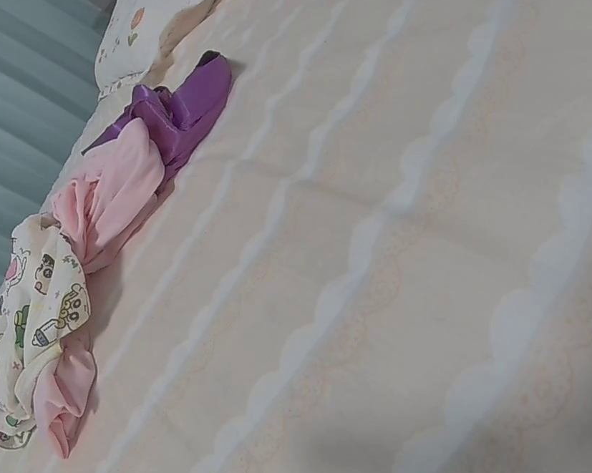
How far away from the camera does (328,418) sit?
14.4cm

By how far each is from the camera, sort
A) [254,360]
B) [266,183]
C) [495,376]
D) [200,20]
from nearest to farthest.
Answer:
[495,376]
[254,360]
[266,183]
[200,20]

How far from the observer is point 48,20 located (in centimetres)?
123.1

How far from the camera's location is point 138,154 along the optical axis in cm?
34.1

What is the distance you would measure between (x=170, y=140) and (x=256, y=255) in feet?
0.651

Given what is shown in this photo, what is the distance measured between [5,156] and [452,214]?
5.373ft

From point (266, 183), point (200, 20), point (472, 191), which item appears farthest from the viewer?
point (200, 20)

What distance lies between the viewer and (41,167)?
1.329m

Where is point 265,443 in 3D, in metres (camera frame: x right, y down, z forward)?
(-0.010, 0.093, 0.152)

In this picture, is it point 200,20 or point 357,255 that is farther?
point 200,20

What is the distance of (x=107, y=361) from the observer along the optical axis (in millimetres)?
280

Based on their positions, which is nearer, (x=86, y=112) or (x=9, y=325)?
(x=9, y=325)

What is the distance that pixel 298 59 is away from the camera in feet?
1.075

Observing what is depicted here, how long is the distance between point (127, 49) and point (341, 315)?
2.440 feet

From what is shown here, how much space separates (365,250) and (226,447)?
118 millimetres

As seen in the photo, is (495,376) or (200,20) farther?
(200,20)

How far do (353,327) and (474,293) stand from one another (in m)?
0.052

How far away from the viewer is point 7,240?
4.207 feet

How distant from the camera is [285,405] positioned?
0.159m

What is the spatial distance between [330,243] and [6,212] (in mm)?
1607

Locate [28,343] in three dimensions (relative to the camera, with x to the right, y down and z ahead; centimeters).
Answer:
(-24.3, 8.8, 27.1)

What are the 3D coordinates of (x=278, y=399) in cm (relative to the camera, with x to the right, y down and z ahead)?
(-0.6, 7.4, 16.2)

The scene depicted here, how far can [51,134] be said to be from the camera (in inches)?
52.53
